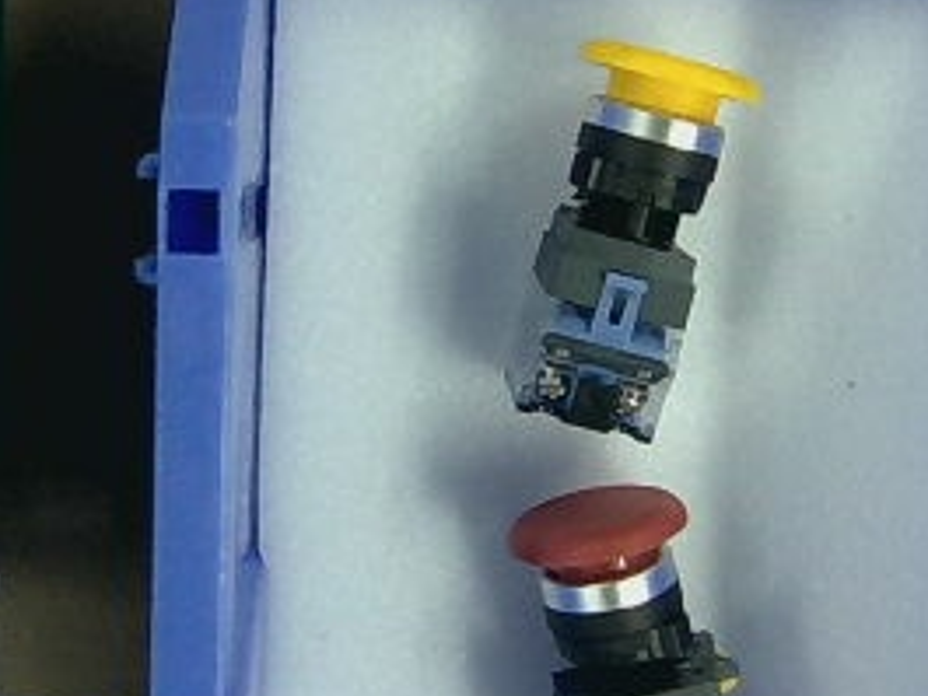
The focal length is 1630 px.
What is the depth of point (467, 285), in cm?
36.3
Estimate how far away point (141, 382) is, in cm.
39.1
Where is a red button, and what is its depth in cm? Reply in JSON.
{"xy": [611, 533], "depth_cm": 33.8}
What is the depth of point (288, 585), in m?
0.362
